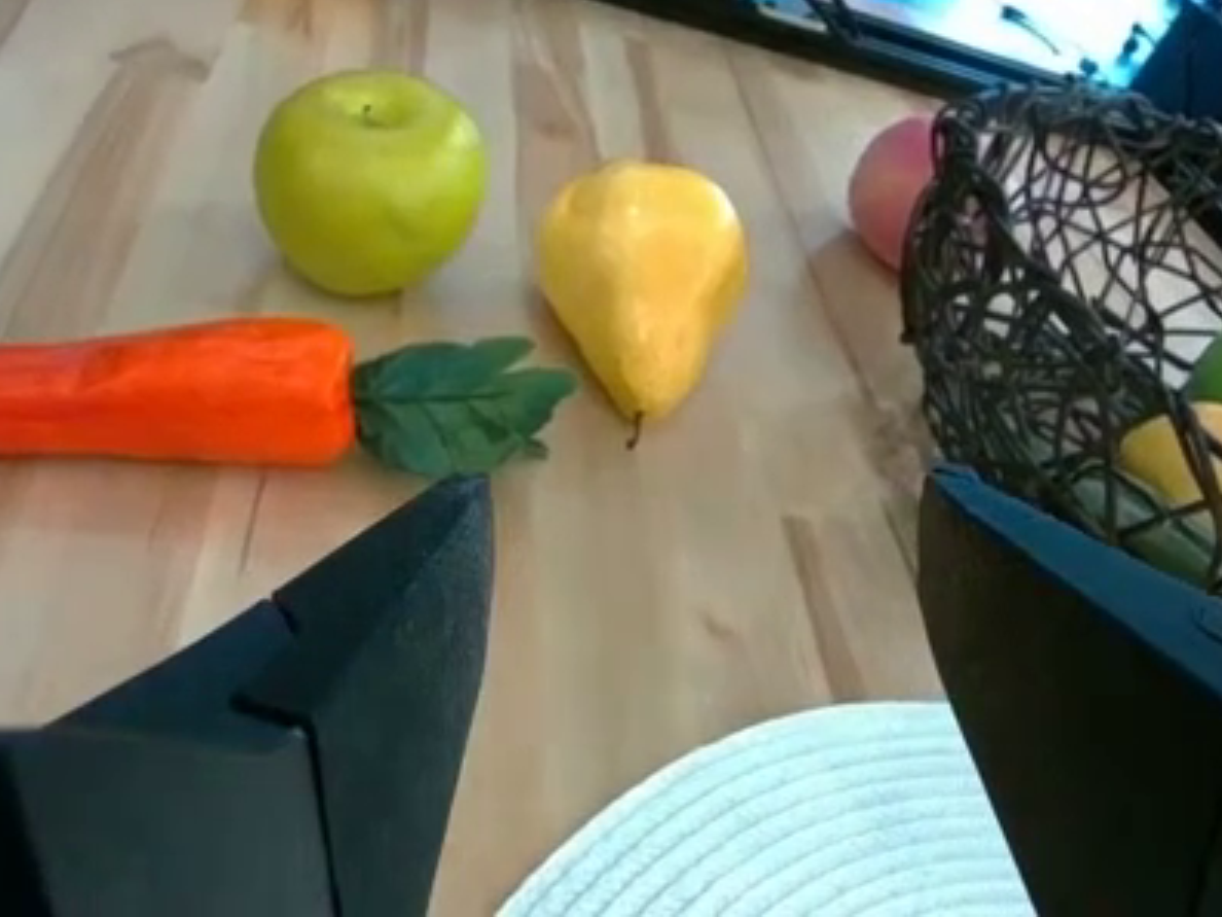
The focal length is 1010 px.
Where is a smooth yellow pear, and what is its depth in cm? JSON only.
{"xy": [643, 242], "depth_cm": 34.2}
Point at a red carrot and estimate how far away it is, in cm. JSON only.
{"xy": [239, 390], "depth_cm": 26.3}
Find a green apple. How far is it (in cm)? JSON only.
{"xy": [368, 149], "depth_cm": 31.7}
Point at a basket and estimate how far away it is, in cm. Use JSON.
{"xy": [1109, 254], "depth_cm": 61.5}
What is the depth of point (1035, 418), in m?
0.321
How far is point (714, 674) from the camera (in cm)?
28.5
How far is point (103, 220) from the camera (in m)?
0.340
